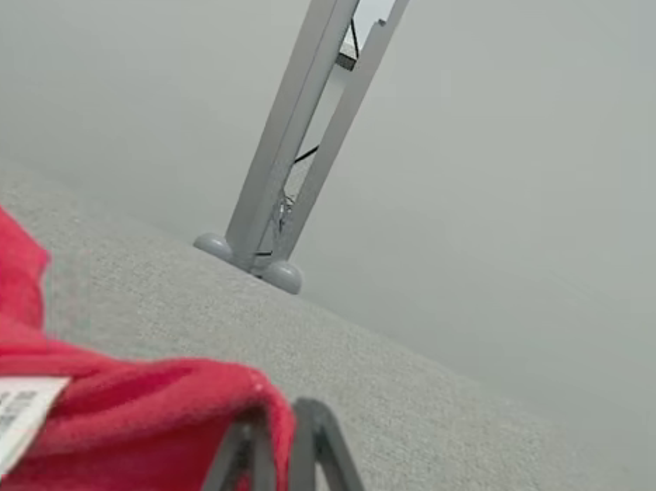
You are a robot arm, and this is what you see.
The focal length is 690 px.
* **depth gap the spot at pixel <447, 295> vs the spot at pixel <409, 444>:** 37.8 centimeters
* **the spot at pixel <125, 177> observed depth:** 67.1 centimeters
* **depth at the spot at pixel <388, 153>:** 63.8 centimeters
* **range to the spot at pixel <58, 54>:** 63.7 centimeters
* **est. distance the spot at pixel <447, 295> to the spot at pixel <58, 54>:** 41.8 centimeters
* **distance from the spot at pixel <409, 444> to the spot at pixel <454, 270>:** 38.1 centimeters
